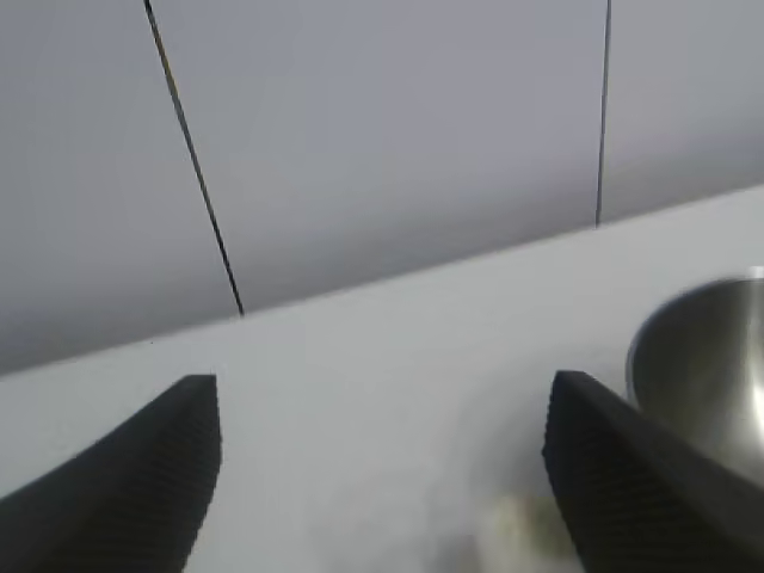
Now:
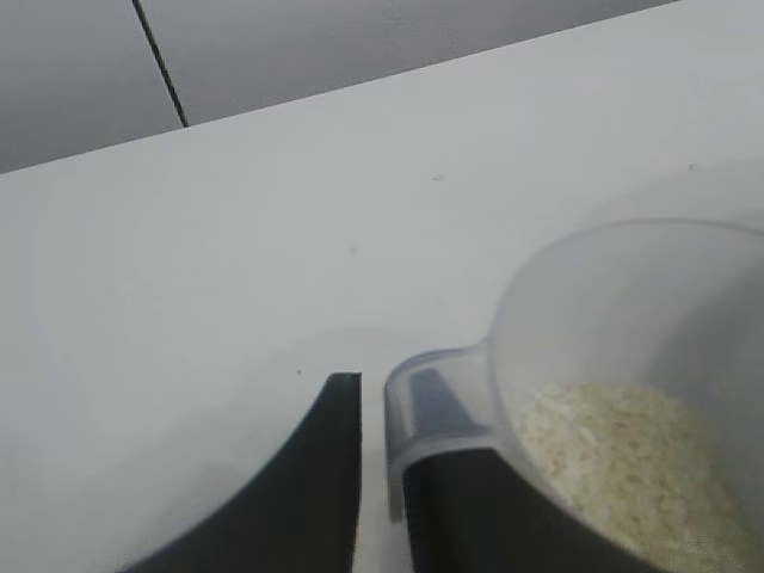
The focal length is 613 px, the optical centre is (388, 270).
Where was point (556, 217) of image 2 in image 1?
[482, 364]
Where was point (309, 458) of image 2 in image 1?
on the gripper
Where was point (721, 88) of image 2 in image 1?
[587, 283]
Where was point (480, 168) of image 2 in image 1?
[439, 333]
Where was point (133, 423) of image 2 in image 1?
[237, 486]
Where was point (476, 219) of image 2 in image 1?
[436, 365]
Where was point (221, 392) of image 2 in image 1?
[287, 468]
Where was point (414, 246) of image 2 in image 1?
[399, 382]
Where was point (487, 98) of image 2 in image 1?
[446, 286]
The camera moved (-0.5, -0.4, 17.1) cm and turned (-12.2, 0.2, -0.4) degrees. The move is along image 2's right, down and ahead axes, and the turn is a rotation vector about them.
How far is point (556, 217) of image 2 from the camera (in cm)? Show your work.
In image 1: (482, 364)
Lens distortion: small
With the camera's turn undone = (482, 364) rotated by (12.2, -0.2, 0.4) degrees = (479, 233)
Shift in x = 479 - 556 = -77 px
Pixels from centre = 479 - 388 = 91 px
Depth = (focal length * move right - pixels from centre * move ahead) / shift = (613 * (-0.5) - 91 * 17.1) / (-77) = (-306.5 - 1556.1) / (-77) = -1862.6 / (-77) = 24.2 cm
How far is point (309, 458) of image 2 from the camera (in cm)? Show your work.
In image 1: it moves with the camera, so can't triangulate
Estimated depth ~ 8.6 cm
